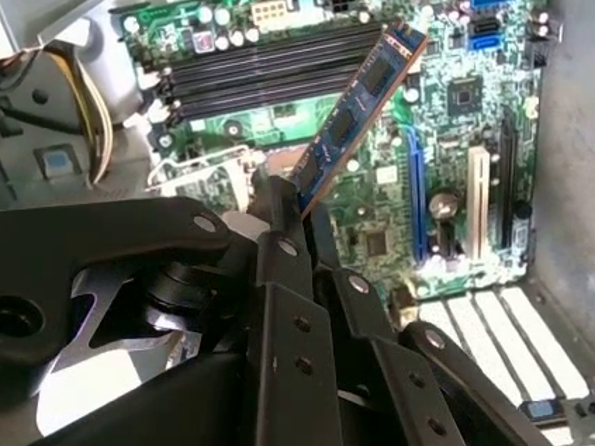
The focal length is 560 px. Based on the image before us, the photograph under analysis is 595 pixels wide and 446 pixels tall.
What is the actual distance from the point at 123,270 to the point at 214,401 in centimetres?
3.0

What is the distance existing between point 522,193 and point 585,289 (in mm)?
77

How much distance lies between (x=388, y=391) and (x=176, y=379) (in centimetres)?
3.3

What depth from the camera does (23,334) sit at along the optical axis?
0.07 meters

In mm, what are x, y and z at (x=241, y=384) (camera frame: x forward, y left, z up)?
(81, 8, -24)

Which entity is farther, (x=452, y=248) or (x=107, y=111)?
(x=452, y=248)

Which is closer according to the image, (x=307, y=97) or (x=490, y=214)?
(x=307, y=97)

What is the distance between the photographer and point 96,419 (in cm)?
6.5

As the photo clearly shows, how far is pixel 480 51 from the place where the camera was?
33.9cm

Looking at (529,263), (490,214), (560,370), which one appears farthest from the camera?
(529,263)

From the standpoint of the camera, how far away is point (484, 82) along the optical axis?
0.35m

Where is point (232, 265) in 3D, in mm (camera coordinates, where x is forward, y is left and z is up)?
(112, 13, -9)

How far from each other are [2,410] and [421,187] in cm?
33.5

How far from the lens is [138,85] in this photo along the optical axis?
1.109 feet

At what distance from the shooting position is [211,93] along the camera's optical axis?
1.086 feet

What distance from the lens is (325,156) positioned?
14.9 centimetres

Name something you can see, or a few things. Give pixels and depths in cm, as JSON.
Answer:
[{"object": "stick", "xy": [362, 107], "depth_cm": 14.3}]

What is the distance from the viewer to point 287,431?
2.70 inches
